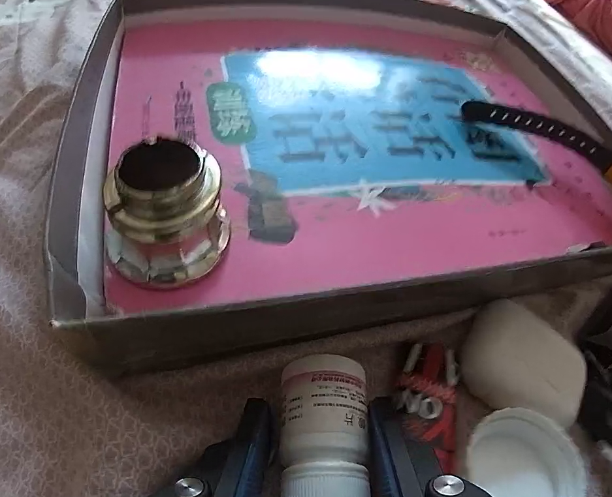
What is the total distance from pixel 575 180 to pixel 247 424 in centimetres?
23.2

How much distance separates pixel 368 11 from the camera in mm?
257

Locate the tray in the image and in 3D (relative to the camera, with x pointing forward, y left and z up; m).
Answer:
[330, 310], at (0.108, -0.007, -0.017)

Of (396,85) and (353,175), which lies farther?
(396,85)

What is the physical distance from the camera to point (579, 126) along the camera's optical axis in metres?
0.23

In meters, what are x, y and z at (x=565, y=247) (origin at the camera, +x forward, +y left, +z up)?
(0.172, -0.129, 0.005)

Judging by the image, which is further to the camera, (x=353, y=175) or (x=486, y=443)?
(x=353, y=175)

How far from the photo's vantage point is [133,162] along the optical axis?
10.9 centimetres

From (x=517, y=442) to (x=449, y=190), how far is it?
11.1 cm

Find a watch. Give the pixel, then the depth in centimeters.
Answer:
(584, 147), 19.6 centimeters

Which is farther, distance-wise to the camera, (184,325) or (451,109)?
(451,109)

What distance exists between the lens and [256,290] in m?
0.13

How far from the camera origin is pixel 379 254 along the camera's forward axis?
0.15 metres

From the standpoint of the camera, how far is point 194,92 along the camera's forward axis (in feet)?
0.61

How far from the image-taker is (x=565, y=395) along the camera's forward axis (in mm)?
123

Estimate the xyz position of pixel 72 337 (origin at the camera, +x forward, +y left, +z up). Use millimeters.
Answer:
(88, 59, -20)

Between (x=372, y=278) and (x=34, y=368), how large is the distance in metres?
0.12

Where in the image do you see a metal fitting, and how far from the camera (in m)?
(163, 215), 0.108 m

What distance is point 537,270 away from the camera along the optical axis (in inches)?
4.99

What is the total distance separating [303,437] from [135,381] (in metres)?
0.05
